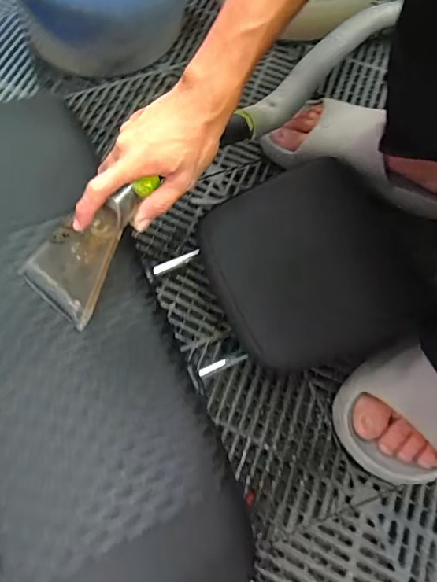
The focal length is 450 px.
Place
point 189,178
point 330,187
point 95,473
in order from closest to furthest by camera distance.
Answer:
point 189,178 < point 95,473 < point 330,187

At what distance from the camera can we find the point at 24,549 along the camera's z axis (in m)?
0.422

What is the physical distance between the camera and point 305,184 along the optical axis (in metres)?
0.540

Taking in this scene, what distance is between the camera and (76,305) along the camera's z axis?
1.514ft

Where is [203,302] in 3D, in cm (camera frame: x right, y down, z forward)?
(-2.6, -0.1, 59.1)

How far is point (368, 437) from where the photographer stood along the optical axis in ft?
1.837

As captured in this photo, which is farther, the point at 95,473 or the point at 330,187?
the point at 330,187

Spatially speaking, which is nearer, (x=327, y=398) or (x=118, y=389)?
(x=118, y=389)

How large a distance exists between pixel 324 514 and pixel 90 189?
1.371ft

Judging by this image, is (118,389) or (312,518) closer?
(118,389)

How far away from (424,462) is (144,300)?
1.060ft

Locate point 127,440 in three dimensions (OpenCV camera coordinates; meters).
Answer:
(-0.093, 0.127, 0.467)

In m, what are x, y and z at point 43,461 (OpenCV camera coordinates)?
(-0.166, 0.143, 0.443)

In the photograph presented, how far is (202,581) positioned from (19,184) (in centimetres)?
40.2

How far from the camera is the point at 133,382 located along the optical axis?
48.1cm

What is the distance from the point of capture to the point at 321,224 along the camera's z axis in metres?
0.542

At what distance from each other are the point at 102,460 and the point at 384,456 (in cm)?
29.1

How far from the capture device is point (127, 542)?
446 mm

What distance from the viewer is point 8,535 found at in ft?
1.381

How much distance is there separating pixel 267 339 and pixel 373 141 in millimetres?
286

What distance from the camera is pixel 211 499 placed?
0.481 metres

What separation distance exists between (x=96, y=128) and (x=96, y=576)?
19.91 inches

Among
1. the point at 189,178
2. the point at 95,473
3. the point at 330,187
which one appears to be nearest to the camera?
the point at 189,178
